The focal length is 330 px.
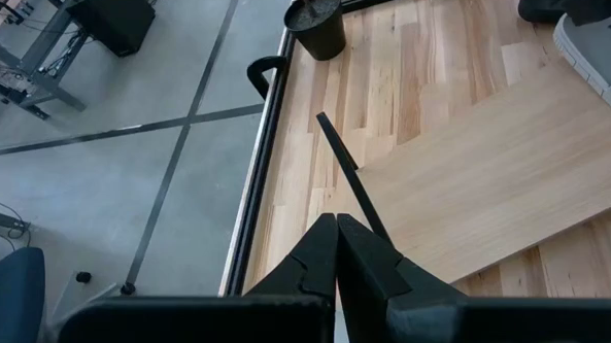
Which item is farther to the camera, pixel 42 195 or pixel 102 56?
pixel 102 56

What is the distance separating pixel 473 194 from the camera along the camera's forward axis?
0.409 meters

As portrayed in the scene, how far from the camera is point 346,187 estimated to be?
1.780 ft

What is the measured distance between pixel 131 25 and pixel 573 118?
12.095ft

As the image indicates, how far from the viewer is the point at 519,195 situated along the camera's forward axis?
38.5 centimetres

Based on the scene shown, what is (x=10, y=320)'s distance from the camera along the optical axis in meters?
1.307

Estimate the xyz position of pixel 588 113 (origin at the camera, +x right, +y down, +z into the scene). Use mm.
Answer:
(345, -70, 396)

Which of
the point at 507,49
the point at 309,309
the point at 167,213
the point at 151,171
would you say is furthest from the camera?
the point at 151,171

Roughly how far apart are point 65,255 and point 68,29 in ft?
7.839

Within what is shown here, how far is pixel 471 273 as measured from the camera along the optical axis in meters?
0.369

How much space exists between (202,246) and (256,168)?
133.0 centimetres

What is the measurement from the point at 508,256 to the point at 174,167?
84.77 inches

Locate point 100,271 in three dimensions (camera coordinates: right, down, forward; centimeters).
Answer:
(-125.3, 61.1, 203.6)

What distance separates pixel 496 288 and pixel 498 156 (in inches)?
6.42

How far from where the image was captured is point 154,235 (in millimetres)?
1998

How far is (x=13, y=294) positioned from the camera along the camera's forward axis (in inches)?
54.41

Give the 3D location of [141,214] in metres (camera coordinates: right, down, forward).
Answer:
(-1.042, 0.275, 2.126)

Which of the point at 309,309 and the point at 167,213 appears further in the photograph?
the point at 167,213

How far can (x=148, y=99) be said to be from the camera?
276.4 cm

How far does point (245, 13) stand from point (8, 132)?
295.6 cm

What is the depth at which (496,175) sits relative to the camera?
1.337 feet

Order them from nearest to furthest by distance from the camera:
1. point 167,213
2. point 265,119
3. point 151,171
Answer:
1. point 265,119
2. point 167,213
3. point 151,171

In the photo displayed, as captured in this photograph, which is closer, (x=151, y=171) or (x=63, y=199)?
(x=151, y=171)
